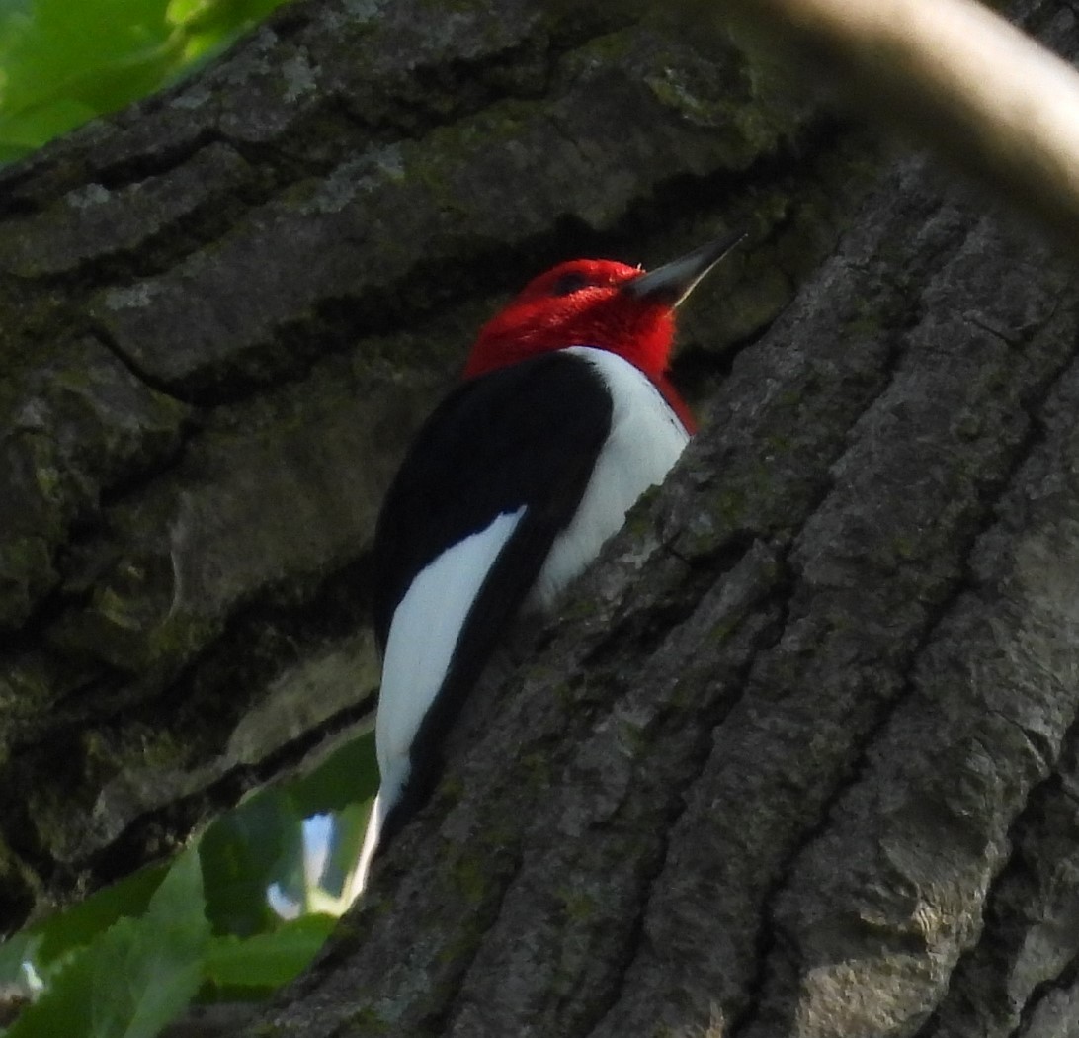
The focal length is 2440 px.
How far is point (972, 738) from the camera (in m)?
0.432
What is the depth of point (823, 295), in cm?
50.0
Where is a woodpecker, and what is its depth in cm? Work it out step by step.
Position in the image: (518, 492)
Opposite edges: (351, 892), (739, 233)
Apparent size = √((739 - 351)² + (892 - 233)²) = 765 px
Physical size ≈ 20.0 cm
Depth = focal length · physical size / apparent size = 2440 · 20.0 / 765 = 63.8 cm
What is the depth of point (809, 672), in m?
0.445
